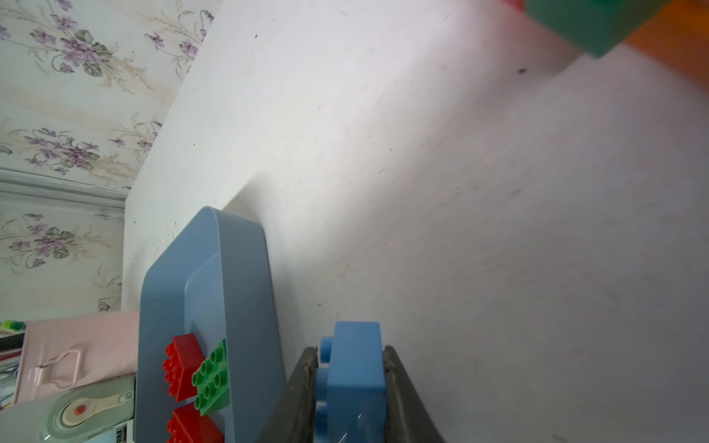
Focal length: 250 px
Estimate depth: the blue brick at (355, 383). Around 7.0cm.
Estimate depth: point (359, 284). Around 14.3cm.
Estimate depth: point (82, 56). Around 38.5cm.
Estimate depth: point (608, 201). Around 8.3cm.
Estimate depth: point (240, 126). Around 26.4cm.
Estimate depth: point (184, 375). Around 22.6cm.
